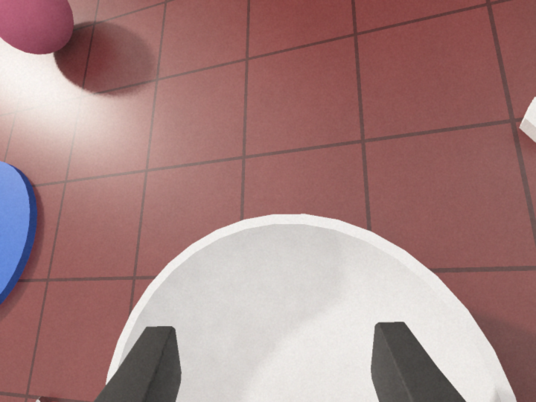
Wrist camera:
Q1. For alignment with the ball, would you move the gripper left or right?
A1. left

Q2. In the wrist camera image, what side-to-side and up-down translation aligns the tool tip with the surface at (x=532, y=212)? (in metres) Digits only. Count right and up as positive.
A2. [+0.077, +0.020]

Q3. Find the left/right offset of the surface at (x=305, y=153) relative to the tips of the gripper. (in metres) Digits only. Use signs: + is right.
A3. +0.013

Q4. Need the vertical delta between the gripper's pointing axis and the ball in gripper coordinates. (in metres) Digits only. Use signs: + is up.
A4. +0.079

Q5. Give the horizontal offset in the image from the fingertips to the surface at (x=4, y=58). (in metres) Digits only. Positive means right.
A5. -0.166

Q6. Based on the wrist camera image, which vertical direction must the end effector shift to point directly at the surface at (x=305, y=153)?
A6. up

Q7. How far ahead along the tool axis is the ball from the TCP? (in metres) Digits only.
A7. 0.134

